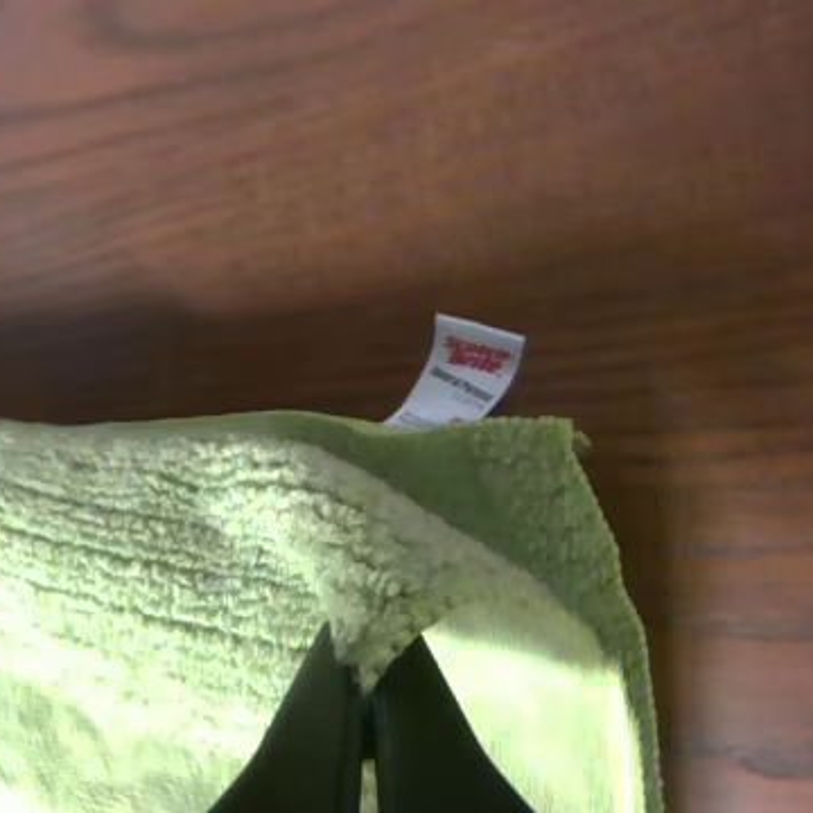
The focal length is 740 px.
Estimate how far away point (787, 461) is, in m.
0.143
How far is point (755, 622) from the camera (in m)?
0.144
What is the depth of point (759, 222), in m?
0.149
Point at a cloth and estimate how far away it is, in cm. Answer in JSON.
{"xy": [46, 595], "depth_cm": 17.5}
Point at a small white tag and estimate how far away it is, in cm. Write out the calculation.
Position in the image: (473, 360)
Opposite edges: (425, 366), (497, 400)
Span in pixels = √((497 - 425)² + (400 - 366)²) = 80 px
Physical span ≈ 1.9 cm
Distance = focal length · physical span / span in pixels = 740 · 1.9 / 80 = 17.6 cm
